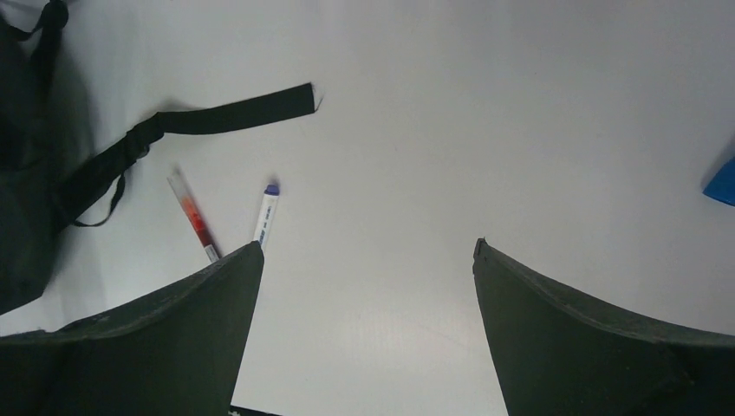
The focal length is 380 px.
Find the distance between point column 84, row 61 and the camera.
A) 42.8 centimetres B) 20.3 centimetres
A)
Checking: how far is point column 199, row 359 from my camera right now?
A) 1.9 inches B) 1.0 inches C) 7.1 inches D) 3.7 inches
D)
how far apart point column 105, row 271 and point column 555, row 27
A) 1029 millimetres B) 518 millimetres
B)
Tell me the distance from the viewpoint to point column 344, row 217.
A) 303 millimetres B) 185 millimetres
A)
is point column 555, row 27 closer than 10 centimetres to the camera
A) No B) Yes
A)
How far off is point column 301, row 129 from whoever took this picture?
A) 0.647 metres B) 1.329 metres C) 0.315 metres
C)
